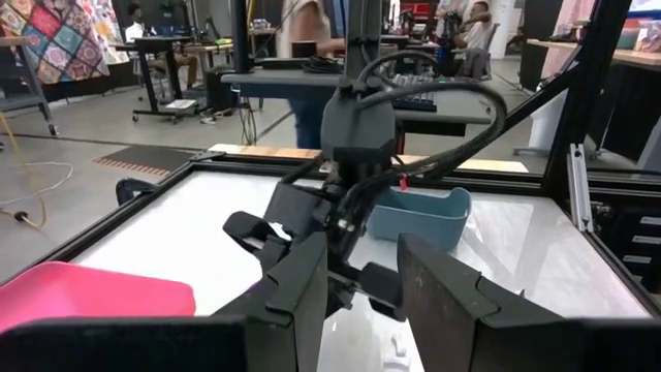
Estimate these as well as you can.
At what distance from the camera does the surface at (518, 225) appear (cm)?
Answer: 53.0 centimetres, roughly.
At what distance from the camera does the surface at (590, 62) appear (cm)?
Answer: 50.8 centimetres, roughly.
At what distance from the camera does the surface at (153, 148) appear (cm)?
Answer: 326.5 centimetres, roughly.
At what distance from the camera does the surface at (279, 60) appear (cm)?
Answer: 113.2 centimetres, roughly.
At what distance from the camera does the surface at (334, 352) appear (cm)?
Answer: 32.6 centimetres, roughly.
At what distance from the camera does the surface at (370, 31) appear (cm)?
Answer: 29.0 centimetres, roughly.
